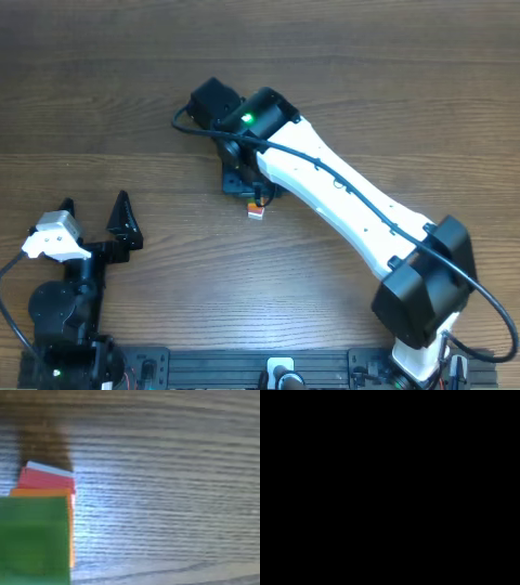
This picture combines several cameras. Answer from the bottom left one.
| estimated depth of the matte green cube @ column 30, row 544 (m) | 0.129 |
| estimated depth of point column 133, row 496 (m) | 0.237 |
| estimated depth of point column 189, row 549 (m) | 0.252 |
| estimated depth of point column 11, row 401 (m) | 0.210 |
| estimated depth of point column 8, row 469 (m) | 0.219 |
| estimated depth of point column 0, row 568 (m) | 0.129 |
